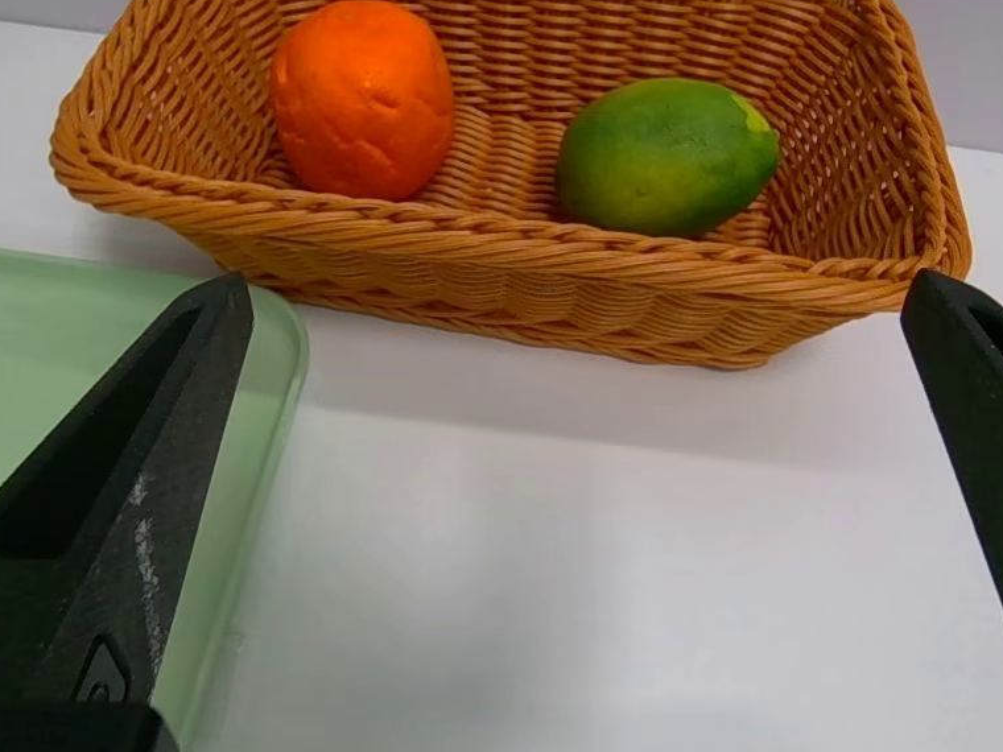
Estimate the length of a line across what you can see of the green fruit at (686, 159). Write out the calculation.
Actual size ~ 8.2 cm
Edge pixels: (562, 142), (773, 172)
Size in the image = sqrt((773 - 562)**2 + (172 - 142)**2) = 213 px
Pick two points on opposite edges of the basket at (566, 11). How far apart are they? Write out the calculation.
Actual size ~ 29.5 cm
Edge pixels: (83, 73), (957, 192)
Size in the image = sqrt((957 - 83)**2 + (192 - 73)**2) = 882 px
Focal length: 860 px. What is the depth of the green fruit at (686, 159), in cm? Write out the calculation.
Depth = focal length * actual size / size in the image = 860 * 8.2 / 213 = 33.1 cm
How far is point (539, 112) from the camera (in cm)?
41.8
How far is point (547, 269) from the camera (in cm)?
26.4
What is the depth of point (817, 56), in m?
0.38
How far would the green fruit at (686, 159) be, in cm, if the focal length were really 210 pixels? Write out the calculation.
Depth = focal length * actual size / size in the image = 210 * 8.2 / 213 = 8.1 cm
